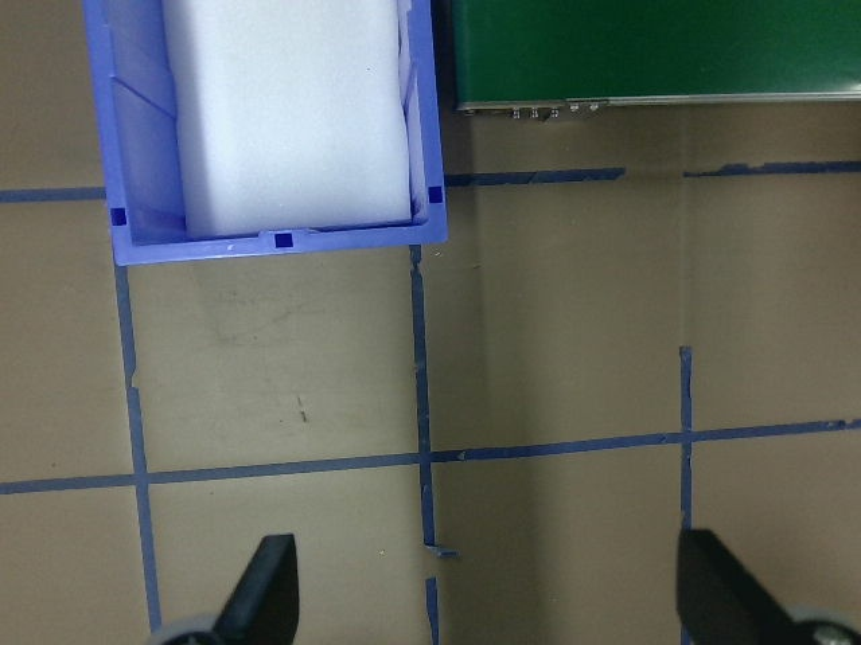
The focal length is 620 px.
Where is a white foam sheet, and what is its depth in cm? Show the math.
Location: (291, 128)
Edges: (177, 119), (400, 102)
Size in the image = sqrt((400 - 177)^2 + (119 - 102)^2) = 224 px
True size ≈ 16.6 cm
Depth = focal length * true size / size in the image = 620 * 16.6 / 224 = 45.9 cm
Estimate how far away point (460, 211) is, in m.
0.52
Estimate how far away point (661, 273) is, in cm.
54.1
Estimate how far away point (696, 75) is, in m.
0.46
